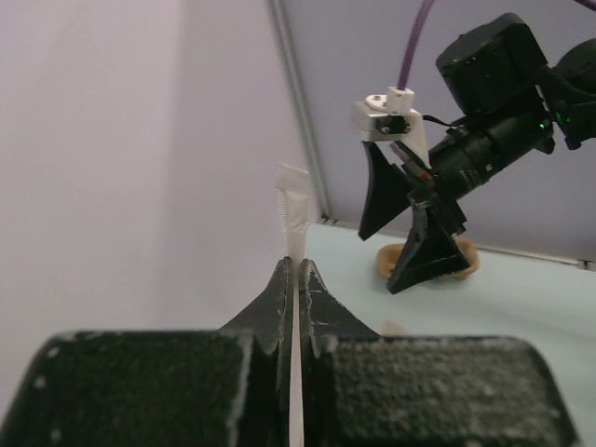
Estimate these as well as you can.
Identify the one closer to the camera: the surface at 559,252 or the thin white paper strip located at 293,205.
the thin white paper strip located at 293,205

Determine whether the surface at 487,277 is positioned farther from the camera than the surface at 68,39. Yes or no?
yes

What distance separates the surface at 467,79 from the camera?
28.8 centimetres

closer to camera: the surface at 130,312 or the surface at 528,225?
the surface at 130,312

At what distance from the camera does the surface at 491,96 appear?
29.3 centimetres

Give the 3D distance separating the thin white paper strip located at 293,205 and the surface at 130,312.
55.6 centimetres

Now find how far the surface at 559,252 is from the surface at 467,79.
69.8 centimetres

